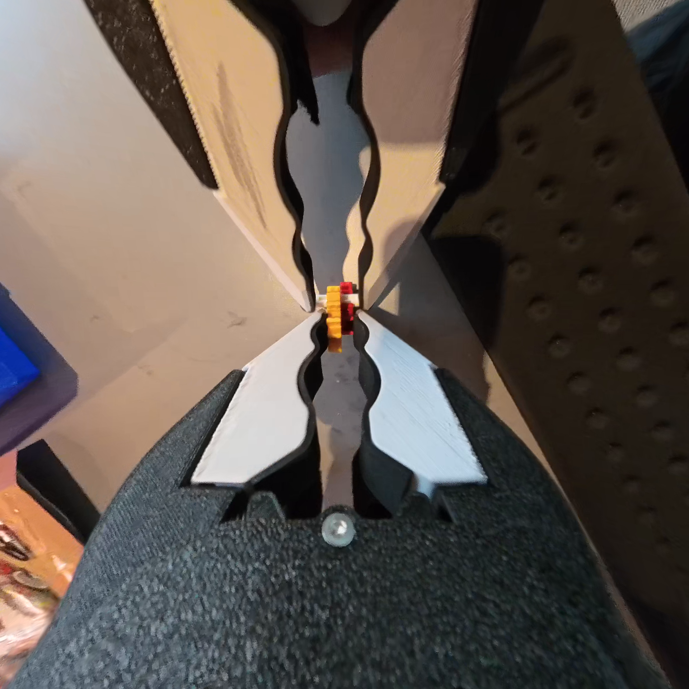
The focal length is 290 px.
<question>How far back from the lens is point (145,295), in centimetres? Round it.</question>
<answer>Roughly 18 centimetres.</answer>
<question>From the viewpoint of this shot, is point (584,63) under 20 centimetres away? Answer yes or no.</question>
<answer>Yes.</answer>
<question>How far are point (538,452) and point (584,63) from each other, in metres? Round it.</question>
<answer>Roughly 0.19 metres.</answer>
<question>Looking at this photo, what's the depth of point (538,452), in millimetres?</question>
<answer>Roughly 174 millimetres.</answer>
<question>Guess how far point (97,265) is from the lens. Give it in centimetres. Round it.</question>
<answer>Roughly 18 centimetres.</answer>
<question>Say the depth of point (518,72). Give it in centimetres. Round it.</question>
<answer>Roughly 12 centimetres.</answer>
